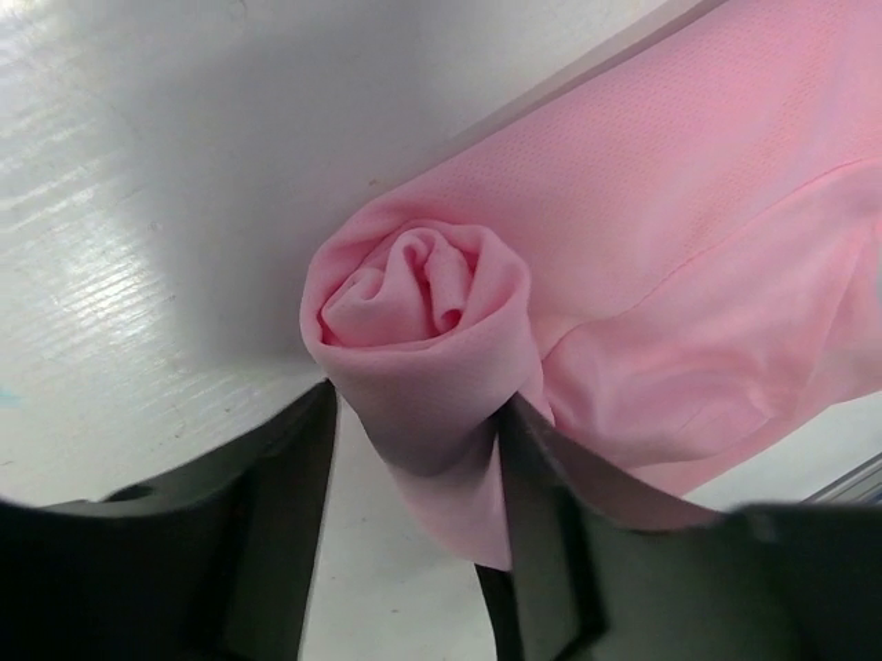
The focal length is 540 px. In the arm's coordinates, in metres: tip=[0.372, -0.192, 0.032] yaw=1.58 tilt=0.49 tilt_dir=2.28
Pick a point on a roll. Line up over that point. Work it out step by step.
Roll: at (421, 413)
Going straight down, the gripper lands at: (417, 398)
Error right in the picture: about -0.004 m
Error up in the picture: about 0.009 m, after correcting for the viewing angle (in raw pixels, the point is below the landing spot)
Picture right, in the arm's axes = (cos(yaw), sin(yaw)) = (cos(1.58), sin(1.58)) = (-0.009, 1.000)
Picture up, in the arm's axes = (-sin(yaw), cos(yaw)) = (-1.000, -0.009)
Move = error right * picture right + error up * picture up = -0.004 * (-0.009, 1.000) + 0.009 * (-1.000, -0.009) = (-0.009, -0.004) m
Goal = tip + move = (0.372, -0.192) + (-0.009, -0.004) = (0.363, -0.196) m
Distance to move = sqrt((-0.009)^2 + (-0.004)^2) = 0.010 m
Lined up already (within 0.02 m)? 0.010 < 0.02, so yes
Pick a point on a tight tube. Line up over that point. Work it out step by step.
Tight tube: at (414, 296)
Going straight down, the gripper lands at: (417, 398)
Error right in the picture: about 0.000 m
Error up in the picture: about 0.032 m
Picture right, in the arm's axes = (cos(yaw), sin(yaw)) = (cos(1.58), sin(1.58)) = (-0.009, 1.000)
Picture up, in the arm's axes = (-sin(yaw), cos(yaw)) = (-1.000, -0.009)
Move = error right * picture right + error up * picture up = 0.000 * (-0.009, 1.000) + 0.032 * (-1.000, -0.009) = (-0.032, 0.000) m
Goal = tip + move = (0.372, -0.192) + (-0.032, 0.000) = (0.340, -0.192) m
Distance to move = sqrt((-0.032)^2 + 0.000^2) = 0.032 m
Lined up already (within 0.02 m)? 0.032 >= 0.02, so no
